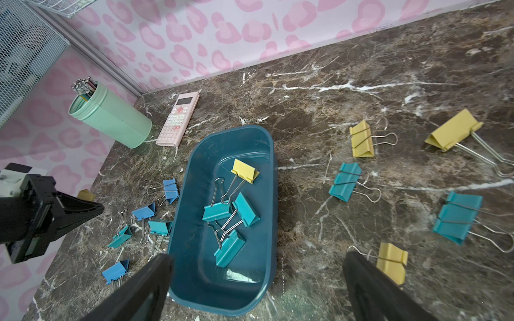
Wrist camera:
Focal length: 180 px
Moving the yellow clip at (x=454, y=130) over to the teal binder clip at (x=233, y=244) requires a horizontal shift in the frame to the left.
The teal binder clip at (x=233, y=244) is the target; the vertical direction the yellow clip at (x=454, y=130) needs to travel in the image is down.
